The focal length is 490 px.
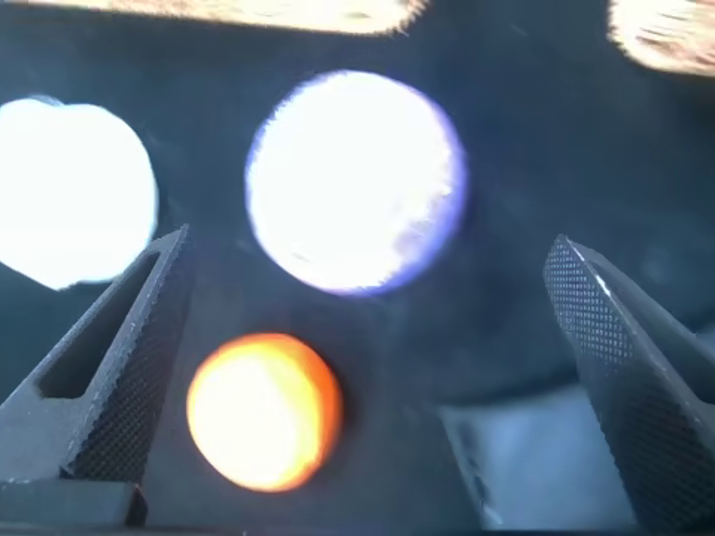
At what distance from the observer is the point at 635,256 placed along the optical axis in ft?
0.75

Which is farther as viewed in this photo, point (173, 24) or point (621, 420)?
point (173, 24)

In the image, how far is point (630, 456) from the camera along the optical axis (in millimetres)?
92

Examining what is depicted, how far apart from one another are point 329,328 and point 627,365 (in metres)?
0.18

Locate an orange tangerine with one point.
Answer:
(264,410)

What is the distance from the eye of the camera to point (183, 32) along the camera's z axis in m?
0.26

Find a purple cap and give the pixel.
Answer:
[356, 177]

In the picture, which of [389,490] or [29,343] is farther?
[29,343]

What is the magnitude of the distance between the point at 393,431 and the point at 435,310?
7.0 cm

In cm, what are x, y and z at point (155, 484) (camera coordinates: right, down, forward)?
(-12.8, 13.7, 29.7)

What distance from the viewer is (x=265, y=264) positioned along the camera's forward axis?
0.877ft

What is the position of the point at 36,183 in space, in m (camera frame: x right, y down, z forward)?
(-0.179, -0.047, 0.260)

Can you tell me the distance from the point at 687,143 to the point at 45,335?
37.3 cm

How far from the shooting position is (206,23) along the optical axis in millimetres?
260

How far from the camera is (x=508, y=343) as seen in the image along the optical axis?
0.799 ft

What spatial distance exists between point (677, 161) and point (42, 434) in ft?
0.83

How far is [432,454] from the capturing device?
0.845 ft

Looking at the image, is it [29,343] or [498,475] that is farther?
[29,343]

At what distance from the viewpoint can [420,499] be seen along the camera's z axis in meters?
0.26
